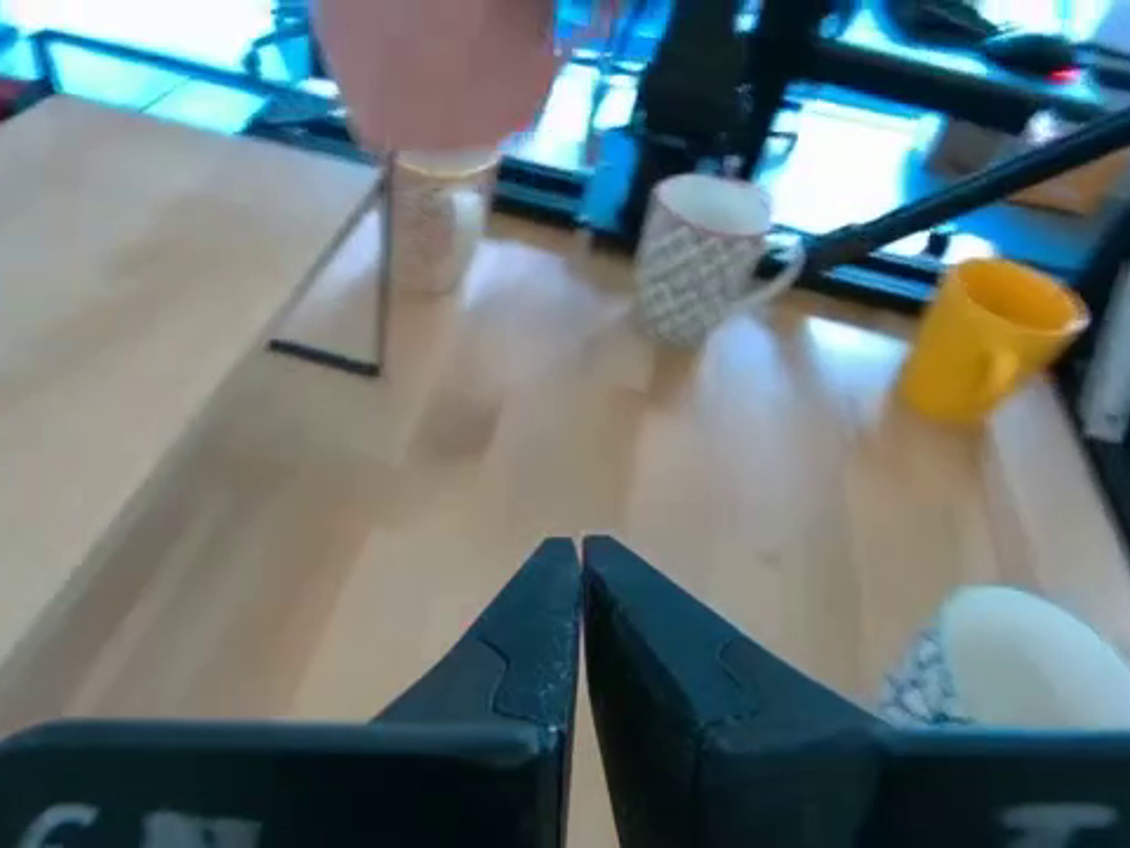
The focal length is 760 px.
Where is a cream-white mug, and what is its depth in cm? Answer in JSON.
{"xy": [702, 243], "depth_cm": 51.6}
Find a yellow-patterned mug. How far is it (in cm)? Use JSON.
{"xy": [959, 356], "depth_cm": 52.9}
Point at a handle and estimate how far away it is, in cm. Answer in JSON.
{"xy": [782, 281], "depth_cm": 55.4}
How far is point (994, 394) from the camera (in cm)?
53.2
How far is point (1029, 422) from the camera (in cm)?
58.6
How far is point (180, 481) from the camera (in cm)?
43.7
